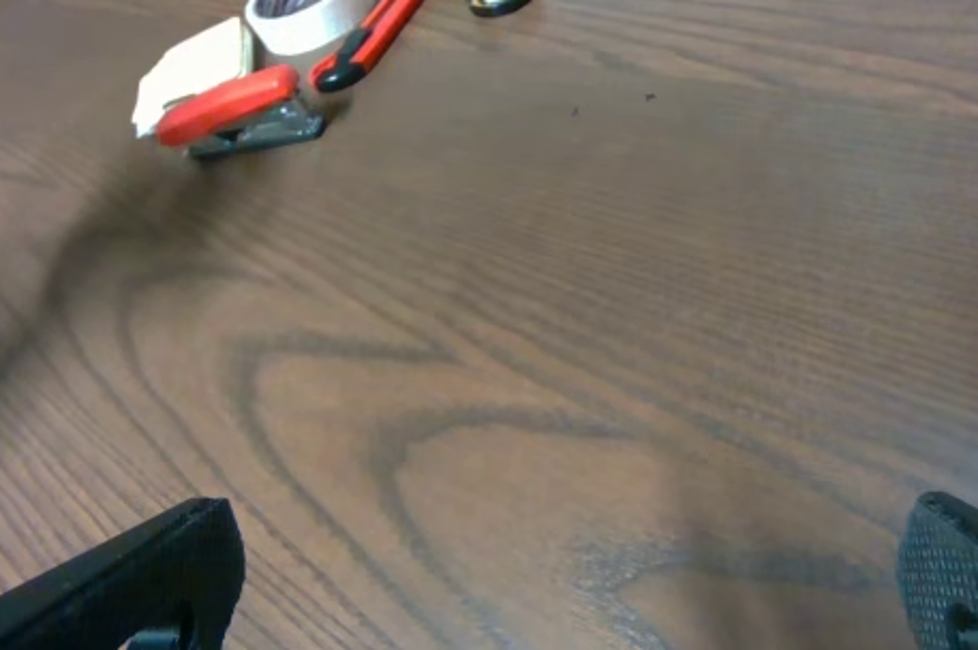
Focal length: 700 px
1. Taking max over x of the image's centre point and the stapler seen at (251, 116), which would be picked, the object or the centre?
the centre
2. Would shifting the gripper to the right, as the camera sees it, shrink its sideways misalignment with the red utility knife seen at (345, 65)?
no
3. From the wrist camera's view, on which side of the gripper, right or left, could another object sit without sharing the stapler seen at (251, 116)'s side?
right
